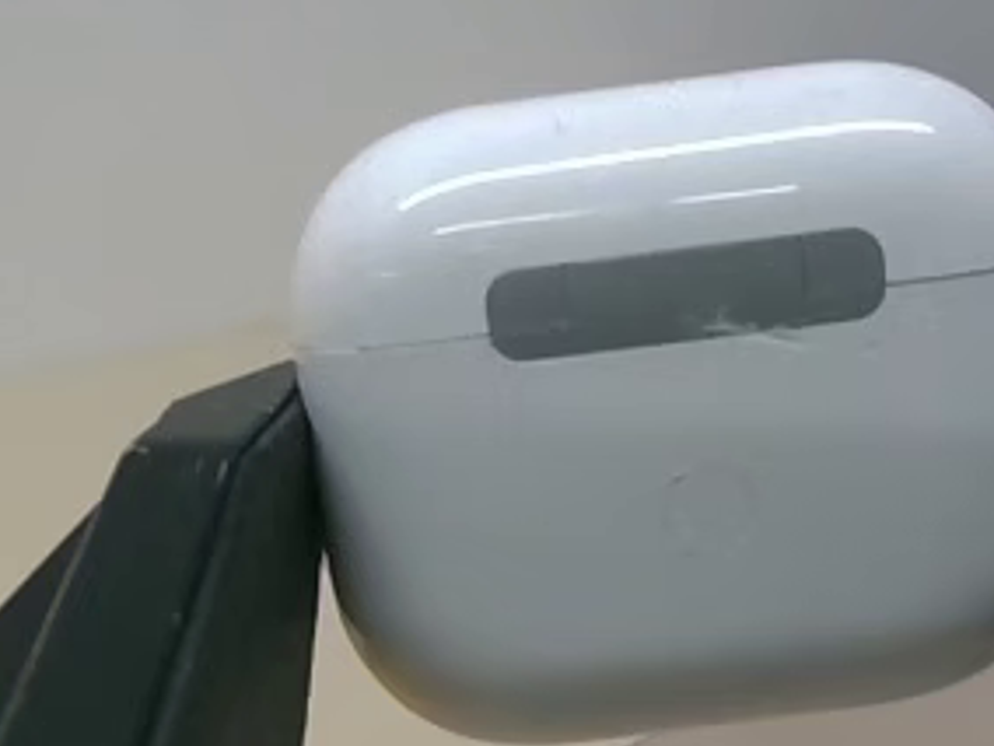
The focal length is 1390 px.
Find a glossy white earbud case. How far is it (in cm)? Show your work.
Pixel: (684, 365)
Endpoints: (652, 85), (730, 717)
Size in pixels = √((730 - 652)² + (717 - 85)²) = 637 px
Actual size ≈ 4.3 cm
Depth = focal length × actual size / size in pixels = 1390 × 4.3 / 637 = 9.4 cm
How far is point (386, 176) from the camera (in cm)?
8.9
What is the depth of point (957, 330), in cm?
8.6
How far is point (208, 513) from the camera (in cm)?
7.6
